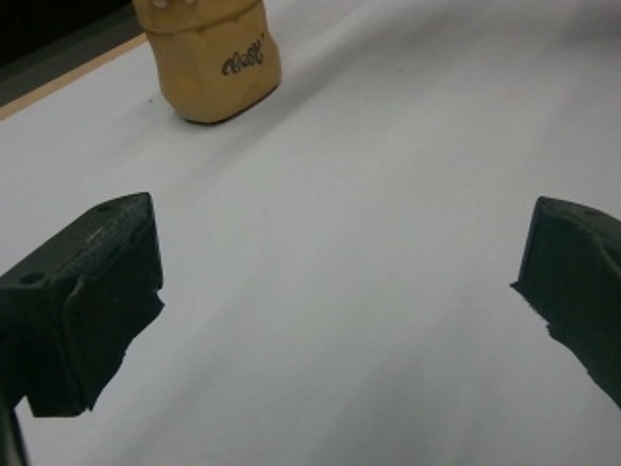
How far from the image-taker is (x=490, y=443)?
0.119 metres

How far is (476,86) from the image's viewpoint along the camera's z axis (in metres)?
0.256

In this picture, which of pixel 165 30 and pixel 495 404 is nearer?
pixel 495 404

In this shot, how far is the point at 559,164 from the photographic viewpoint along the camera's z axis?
196 mm

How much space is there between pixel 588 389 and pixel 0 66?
6.048 feet

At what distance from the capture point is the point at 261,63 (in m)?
0.275

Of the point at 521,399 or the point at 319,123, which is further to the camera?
the point at 319,123

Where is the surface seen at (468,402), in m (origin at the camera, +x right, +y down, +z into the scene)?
(0.048, 0.052, 0.128)

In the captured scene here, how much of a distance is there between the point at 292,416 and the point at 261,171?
0.138m

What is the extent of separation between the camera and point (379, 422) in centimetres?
12.9

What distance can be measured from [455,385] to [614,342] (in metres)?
0.068

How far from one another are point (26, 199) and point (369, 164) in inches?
8.37

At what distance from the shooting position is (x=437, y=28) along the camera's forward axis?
325mm

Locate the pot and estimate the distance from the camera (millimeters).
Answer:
(212,59), 251 millimeters

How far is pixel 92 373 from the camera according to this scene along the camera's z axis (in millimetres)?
72

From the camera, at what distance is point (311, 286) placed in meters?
0.171

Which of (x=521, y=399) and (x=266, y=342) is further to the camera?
(x=266, y=342)

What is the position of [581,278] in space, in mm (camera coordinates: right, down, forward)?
(50, 8, 78)
